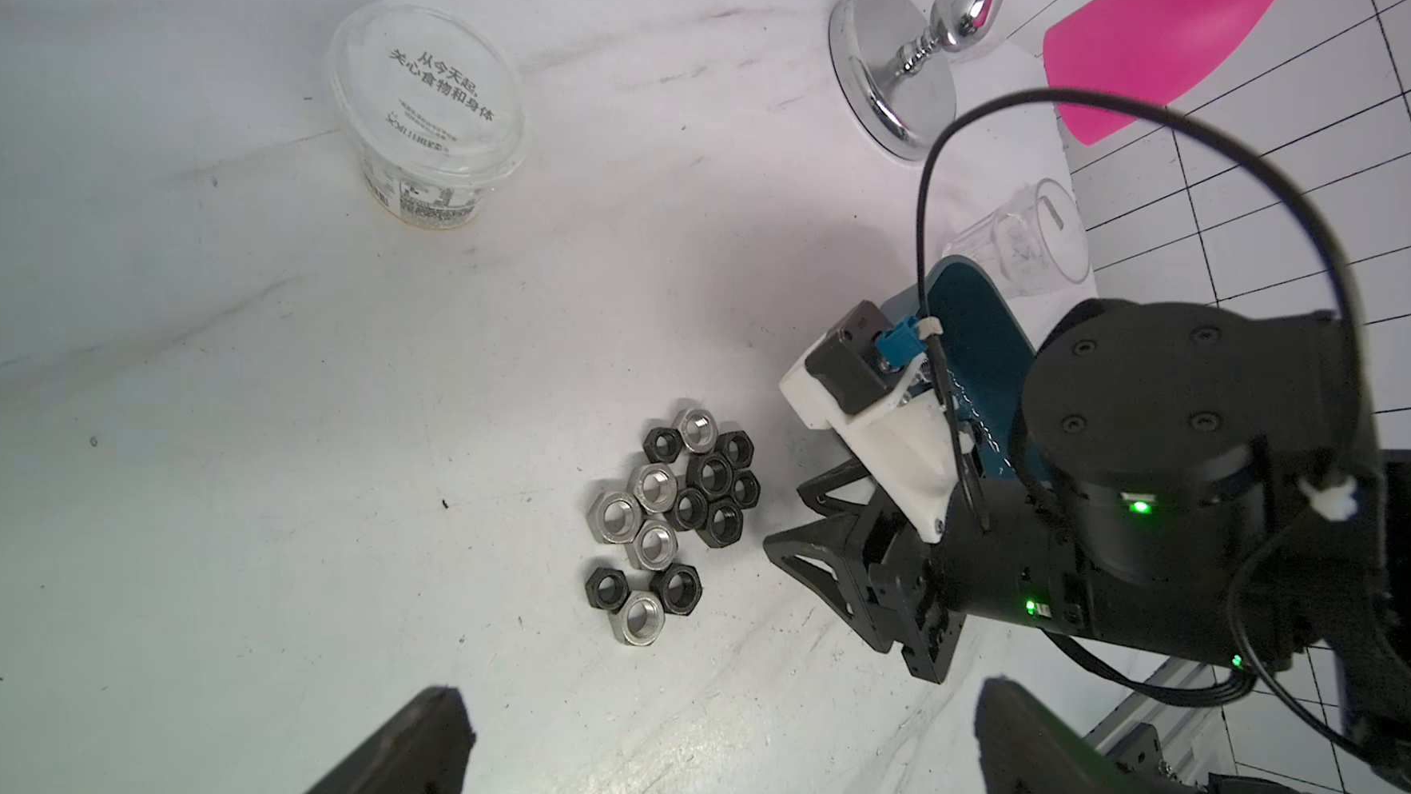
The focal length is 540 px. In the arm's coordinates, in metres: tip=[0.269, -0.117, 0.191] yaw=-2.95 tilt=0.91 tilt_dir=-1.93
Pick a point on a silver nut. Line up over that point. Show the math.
Silver nut: at (618, 512)
Spot straight below the gripper: (481, 617)
Gap right in the picture ≈ 0.060 m
Gap up in the picture ≈ 0.044 m
Picture right, in the arm's axes = (cos(yaw), sin(yaw)) = (cos(-2.95), sin(-2.95)) = (-0.982, -0.190)
Picture up, in the arm's axes = (-sin(yaw), cos(yaw)) = (0.190, -0.982)
Move = gap right × picture right + gap up × picture up = 0.060 × (-0.982, -0.190) + 0.044 × (0.190, -0.982) = (-0.051, -0.055) m
Target = tip + move = (0.269, -0.117) + (-0.051, -0.055) = (0.218, -0.172) m
Length of the move = √((-0.051)² + (-0.055)²) = 0.075 m
Already lined up (within 0.02 m)? 0.075 ≥ 0.02, so no
